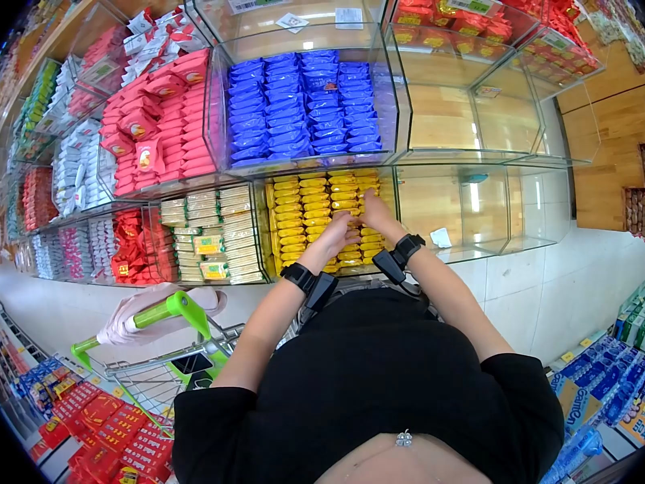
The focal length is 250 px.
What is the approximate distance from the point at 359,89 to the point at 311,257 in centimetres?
35.2

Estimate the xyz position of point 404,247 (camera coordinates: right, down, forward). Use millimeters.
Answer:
(144, 11, 422)

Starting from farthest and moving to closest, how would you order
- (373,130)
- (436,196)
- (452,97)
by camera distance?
1. (436,196)
2. (452,97)
3. (373,130)

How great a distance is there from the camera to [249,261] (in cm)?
54.6

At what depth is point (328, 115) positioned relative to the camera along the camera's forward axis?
0.443 metres

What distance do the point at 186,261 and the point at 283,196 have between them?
332mm

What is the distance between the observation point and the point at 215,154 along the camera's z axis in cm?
36.1

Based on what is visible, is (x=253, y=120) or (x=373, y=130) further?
(x=373, y=130)

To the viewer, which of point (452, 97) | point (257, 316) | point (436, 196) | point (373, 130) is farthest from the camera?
point (436, 196)

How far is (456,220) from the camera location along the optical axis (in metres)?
0.713

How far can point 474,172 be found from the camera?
635 mm

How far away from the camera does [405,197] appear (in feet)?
2.333

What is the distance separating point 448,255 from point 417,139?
1.274 ft

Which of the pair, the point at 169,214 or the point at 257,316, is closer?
the point at 257,316

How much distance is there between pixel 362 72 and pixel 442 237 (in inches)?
21.07

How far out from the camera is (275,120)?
1.311 ft

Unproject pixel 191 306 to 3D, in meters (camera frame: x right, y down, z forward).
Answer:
(-0.212, 0.107, 0.352)

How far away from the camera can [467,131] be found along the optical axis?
1.750 ft

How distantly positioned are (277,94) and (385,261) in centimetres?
36.5

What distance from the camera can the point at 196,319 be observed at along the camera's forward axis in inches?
13.68

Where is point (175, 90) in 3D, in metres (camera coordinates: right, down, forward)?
(-0.279, -0.275, 0.336)

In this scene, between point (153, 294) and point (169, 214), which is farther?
point (169, 214)

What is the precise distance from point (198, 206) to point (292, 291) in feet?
1.061
